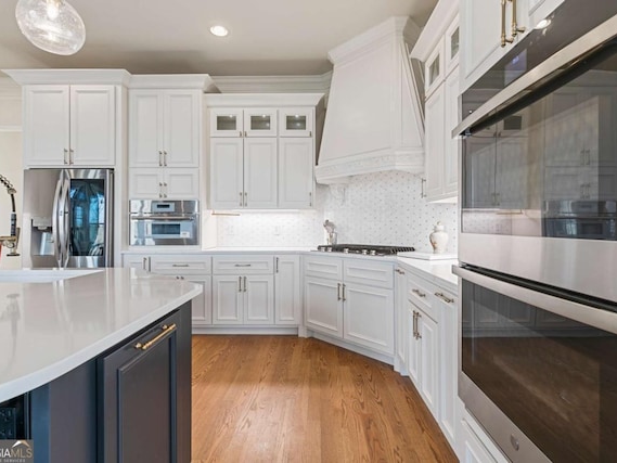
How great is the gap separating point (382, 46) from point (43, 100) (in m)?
3.41

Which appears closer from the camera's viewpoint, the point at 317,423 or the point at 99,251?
the point at 317,423

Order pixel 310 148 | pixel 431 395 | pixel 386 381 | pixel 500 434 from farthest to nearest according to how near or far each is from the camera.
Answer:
pixel 310 148
pixel 386 381
pixel 431 395
pixel 500 434

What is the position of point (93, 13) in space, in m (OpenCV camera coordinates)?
(-1.82, -1.85, 3.02)

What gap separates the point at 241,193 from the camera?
154 inches

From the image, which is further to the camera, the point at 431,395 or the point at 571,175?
the point at 431,395

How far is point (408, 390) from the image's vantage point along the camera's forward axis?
2.43 m

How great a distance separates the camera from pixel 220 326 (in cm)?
372

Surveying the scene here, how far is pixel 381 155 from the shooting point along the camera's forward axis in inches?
121

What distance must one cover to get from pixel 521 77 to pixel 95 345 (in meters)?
1.10

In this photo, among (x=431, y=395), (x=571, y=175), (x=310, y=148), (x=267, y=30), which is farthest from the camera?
(x=310, y=148)

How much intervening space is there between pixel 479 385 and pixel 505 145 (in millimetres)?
687

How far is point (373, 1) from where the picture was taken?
9.28 ft

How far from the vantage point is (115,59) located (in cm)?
385

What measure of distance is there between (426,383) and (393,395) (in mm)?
433

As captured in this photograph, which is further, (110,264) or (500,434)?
(110,264)

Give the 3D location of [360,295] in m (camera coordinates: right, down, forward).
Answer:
(0.45, 0.56, 3.07)

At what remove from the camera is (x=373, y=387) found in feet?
8.15

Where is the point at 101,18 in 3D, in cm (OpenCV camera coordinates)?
(-180, -185, 310)

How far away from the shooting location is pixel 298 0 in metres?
2.81

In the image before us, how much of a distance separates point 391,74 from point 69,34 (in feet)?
7.74

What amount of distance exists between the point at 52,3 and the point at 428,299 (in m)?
2.41

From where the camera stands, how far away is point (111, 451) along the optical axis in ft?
2.89
